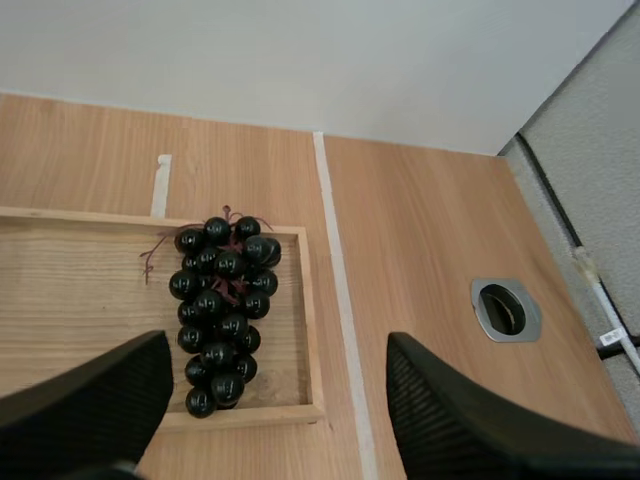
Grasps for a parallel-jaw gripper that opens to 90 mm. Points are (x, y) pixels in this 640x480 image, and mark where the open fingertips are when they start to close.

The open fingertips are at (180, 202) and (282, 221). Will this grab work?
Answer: No

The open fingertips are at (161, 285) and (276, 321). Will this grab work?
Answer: Yes

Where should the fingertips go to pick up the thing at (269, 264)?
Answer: [[160, 300], [282, 292]]

